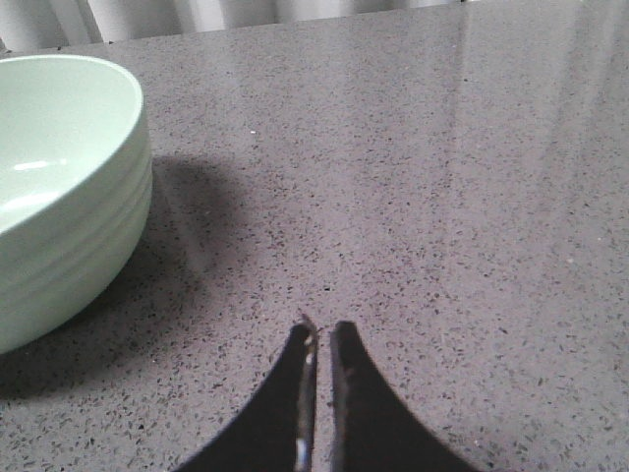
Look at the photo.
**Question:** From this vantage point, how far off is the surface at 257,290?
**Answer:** Around 26.4 centimetres

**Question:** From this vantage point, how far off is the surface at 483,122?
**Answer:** Around 37.0 centimetres

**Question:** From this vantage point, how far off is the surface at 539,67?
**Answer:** Around 42.8 centimetres

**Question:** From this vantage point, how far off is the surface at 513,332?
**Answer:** Around 22.8 centimetres

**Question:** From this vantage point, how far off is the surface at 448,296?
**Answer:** Around 24.8 centimetres

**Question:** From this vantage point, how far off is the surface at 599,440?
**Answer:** Around 18.9 centimetres

